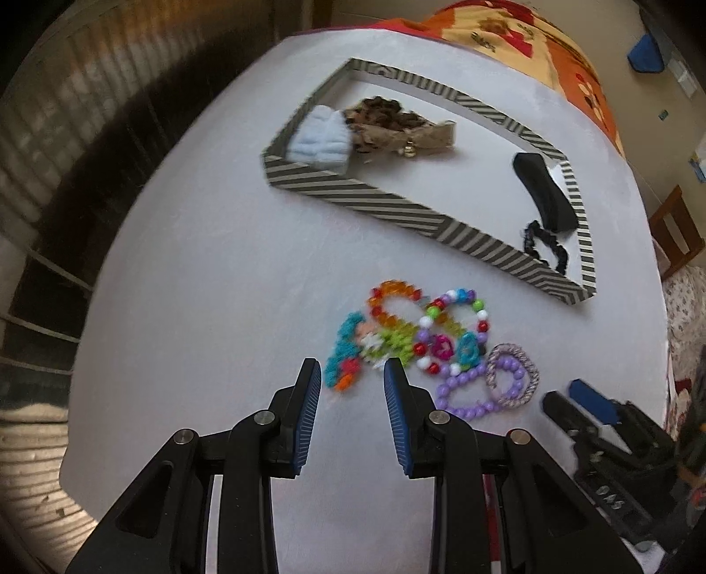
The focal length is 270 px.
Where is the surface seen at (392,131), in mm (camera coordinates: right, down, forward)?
(35, -151, 215)

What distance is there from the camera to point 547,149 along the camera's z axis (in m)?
0.27

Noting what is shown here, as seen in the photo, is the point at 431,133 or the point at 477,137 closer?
the point at 431,133

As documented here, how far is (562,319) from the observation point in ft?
0.71

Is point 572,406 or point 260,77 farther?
point 260,77

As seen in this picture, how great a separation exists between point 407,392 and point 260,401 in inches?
4.41

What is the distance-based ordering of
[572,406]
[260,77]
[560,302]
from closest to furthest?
[572,406]
[560,302]
[260,77]

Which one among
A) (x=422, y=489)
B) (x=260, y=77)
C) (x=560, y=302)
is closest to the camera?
(x=422, y=489)

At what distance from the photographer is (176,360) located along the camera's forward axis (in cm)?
16.1

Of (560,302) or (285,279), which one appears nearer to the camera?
(285,279)

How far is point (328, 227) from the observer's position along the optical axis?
0.679ft

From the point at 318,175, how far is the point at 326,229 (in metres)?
0.04

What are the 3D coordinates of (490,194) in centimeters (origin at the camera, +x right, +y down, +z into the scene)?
(14.5, -10.7, 24.6)

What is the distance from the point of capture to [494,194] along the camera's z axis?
24.7cm

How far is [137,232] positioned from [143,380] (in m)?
0.13

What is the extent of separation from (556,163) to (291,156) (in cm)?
36.6

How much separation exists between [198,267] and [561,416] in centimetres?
28.5

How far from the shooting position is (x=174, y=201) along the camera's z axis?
7.72 inches

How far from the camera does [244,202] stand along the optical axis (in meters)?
0.20

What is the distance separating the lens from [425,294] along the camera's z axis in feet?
0.66

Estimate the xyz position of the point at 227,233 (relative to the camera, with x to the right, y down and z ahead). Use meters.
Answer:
(-0.100, -0.049, 0.194)

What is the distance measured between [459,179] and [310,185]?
15.2 centimetres

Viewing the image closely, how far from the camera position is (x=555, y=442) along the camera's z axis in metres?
0.18
